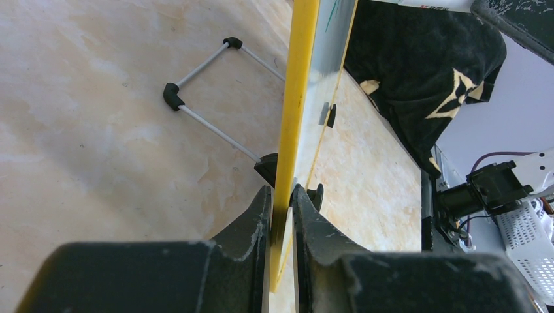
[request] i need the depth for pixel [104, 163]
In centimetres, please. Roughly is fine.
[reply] approx. 18 centimetres
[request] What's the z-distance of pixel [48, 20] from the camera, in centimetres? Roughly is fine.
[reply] approx. 20 centimetres
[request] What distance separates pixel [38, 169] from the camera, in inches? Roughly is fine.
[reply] approx. 6 inches
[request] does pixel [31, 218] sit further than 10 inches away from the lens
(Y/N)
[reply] N
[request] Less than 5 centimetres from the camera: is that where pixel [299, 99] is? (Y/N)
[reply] N
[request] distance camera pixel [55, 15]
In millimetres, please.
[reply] approx. 204 millimetres
